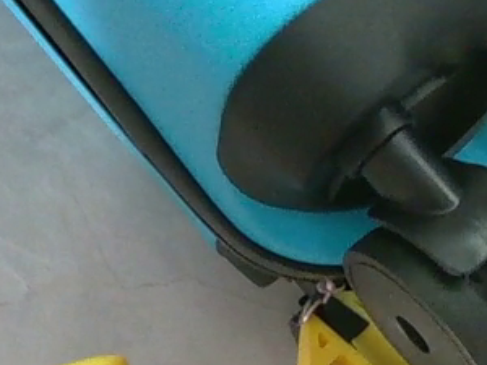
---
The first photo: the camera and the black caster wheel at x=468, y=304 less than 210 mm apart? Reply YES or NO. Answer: YES.
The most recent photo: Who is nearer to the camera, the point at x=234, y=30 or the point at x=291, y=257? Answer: The point at x=234, y=30.
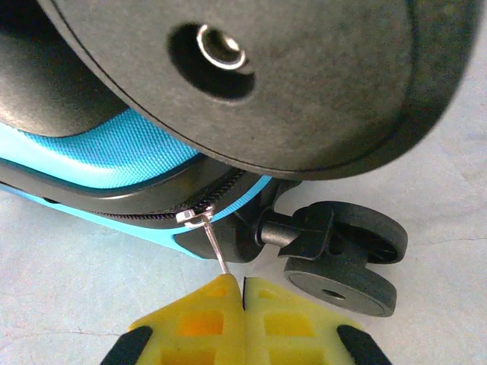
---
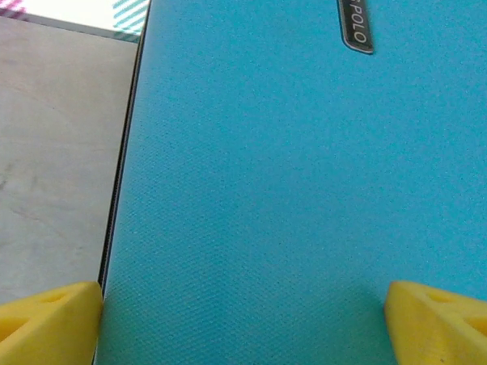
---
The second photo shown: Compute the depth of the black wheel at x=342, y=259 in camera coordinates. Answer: Approx. 138 mm.
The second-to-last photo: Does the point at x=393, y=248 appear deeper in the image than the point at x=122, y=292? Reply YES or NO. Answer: NO.
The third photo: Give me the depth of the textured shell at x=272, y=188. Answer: Approx. 104 mm.
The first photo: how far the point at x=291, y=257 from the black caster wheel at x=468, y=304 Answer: Approx. 69 mm.
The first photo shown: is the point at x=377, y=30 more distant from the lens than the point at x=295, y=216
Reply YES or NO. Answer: NO.
